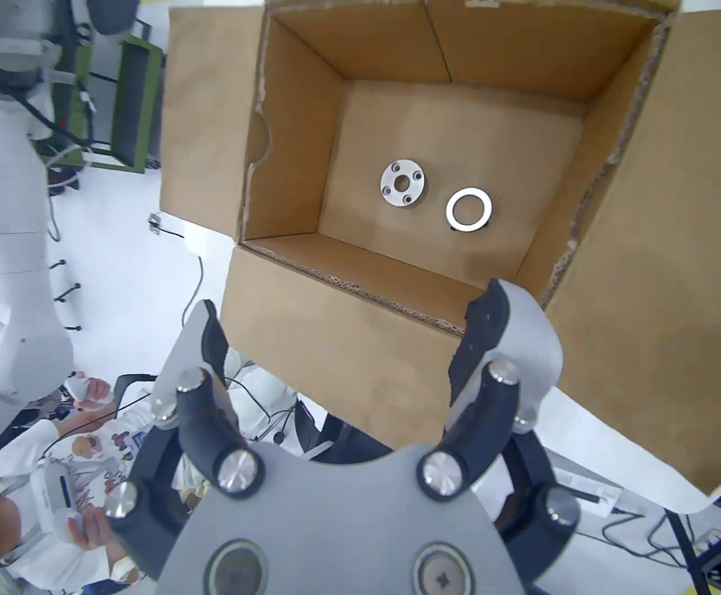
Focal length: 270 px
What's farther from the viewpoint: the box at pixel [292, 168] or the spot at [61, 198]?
the spot at [61, 198]
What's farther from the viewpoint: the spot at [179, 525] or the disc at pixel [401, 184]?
the disc at pixel [401, 184]
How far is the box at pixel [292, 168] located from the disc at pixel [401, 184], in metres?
approx. 0.144 m
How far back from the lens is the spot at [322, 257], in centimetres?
approx. 31.6 cm
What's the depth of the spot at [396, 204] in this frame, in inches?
approx. 13.5 in
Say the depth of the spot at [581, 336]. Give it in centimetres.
approx. 15.7 cm
